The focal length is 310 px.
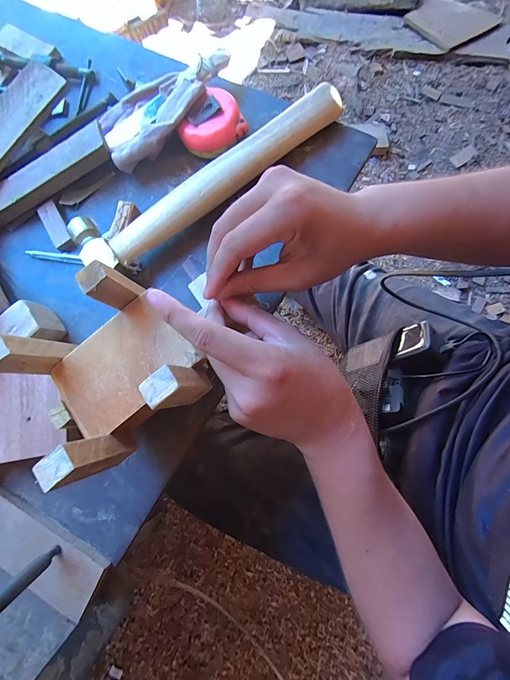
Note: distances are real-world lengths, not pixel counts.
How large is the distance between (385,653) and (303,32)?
1.849m

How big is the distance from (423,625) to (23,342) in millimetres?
364

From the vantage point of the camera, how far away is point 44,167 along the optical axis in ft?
1.060

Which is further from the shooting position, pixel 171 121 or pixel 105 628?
pixel 171 121

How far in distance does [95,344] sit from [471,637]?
346 mm

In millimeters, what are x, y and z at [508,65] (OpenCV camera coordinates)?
(975, -1055, 1202)

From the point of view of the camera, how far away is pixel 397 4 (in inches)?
49.56

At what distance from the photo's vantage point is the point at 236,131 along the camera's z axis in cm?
31.5

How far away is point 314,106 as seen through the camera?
0.299m

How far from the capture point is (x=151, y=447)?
11.17 inches

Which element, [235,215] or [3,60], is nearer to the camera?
[235,215]

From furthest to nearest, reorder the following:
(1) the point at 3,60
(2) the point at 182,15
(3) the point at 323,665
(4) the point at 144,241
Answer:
(2) the point at 182,15 → (3) the point at 323,665 → (1) the point at 3,60 → (4) the point at 144,241

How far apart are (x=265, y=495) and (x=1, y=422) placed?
296mm

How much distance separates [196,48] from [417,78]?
3.218ft

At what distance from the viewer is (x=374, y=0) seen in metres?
1.264

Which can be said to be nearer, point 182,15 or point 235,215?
point 235,215

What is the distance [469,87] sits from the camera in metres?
1.197

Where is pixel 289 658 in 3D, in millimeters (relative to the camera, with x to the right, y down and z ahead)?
(87, 797, 782)

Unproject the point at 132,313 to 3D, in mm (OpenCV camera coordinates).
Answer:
(-94, -20, 239)

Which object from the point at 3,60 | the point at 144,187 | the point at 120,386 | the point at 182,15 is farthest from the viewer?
the point at 182,15

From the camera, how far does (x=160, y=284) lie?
31.2cm

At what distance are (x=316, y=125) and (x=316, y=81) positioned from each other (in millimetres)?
1276

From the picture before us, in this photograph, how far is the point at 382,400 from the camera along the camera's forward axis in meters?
0.404
